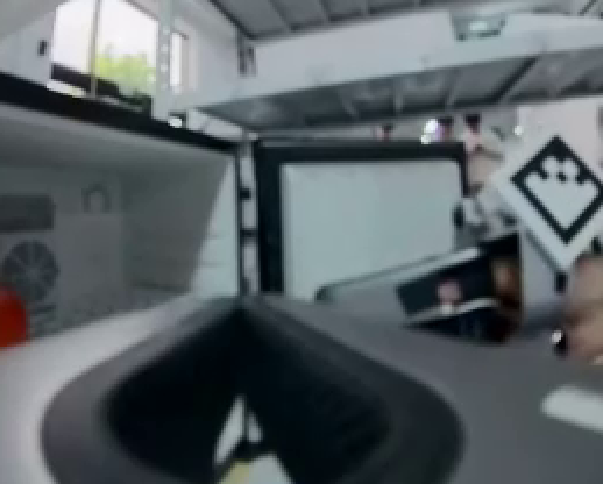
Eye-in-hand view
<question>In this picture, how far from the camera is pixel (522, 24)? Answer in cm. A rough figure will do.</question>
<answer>The depth is 438 cm.</answer>
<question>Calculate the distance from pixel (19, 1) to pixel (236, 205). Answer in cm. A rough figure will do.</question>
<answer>Best guess: 300 cm.</answer>
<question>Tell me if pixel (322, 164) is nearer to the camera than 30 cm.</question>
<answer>Nope.</answer>
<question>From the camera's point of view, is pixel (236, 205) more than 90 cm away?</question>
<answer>Nope.</answer>
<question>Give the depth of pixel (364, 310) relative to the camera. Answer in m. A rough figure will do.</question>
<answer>About 0.22 m from the camera.</answer>
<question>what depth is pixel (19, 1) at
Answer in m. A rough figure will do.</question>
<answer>Somewhere near 1.74 m.</answer>
